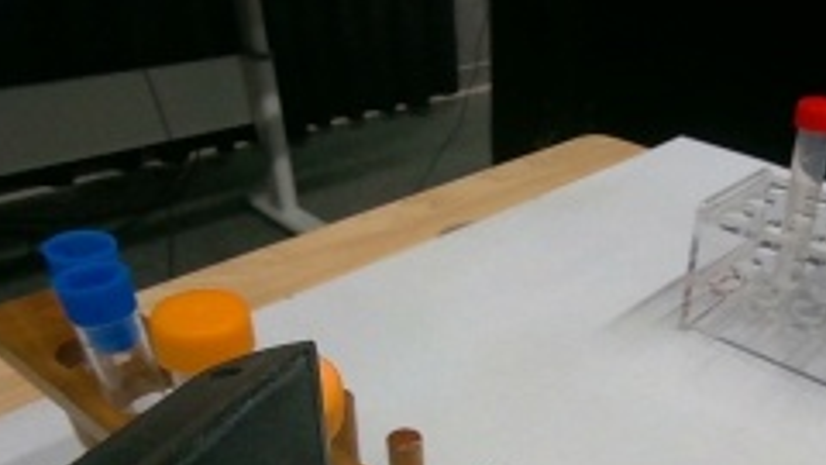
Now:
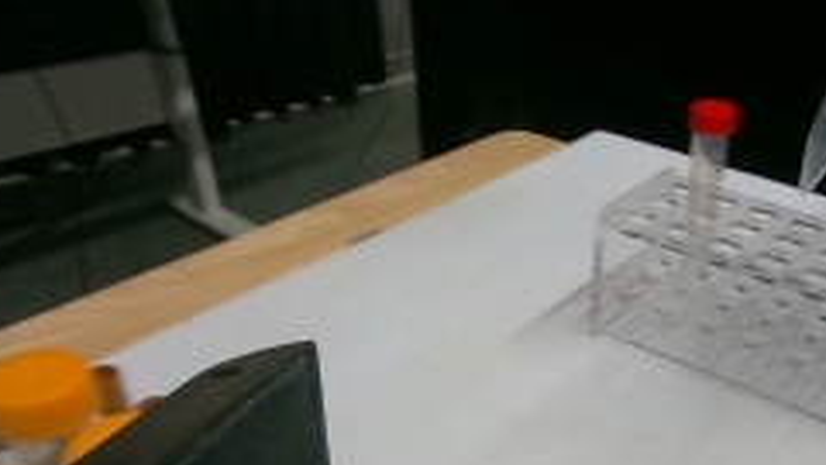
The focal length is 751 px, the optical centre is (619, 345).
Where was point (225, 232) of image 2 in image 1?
[299, 229]
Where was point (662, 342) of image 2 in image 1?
[751, 340]
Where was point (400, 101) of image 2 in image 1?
[473, 111]
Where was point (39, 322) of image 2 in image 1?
[151, 293]
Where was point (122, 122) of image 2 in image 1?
[213, 121]
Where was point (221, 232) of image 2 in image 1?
[296, 229]
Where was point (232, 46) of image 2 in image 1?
[315, 53]
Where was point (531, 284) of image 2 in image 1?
[619, 278]
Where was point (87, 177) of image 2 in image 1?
[175, 174]
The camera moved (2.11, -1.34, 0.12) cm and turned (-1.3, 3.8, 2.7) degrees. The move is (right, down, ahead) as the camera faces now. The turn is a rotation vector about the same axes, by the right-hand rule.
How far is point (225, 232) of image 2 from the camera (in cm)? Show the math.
Same point in image 1: (299, 229)
Lens distortion: small
Without the rotation = (299, 229) rotated by (1.3, -3.8, -2.7) degrees = (231, 224)
Parallax in y = 224 - 232 = -8 px, too small to triangulate
Depth ≈ 167.7 cm
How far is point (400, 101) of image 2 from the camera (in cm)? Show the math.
Same point in image 1: (473, 111)
Lens distortion: small
Without the rotation = (473, 111) rotated by (1.3, -3.8, -2.7) degrees = (408, 97)
Parallax in x = 408 - 400 = 8 px, too small to triangulate
Depth ≈ 256.6 cm
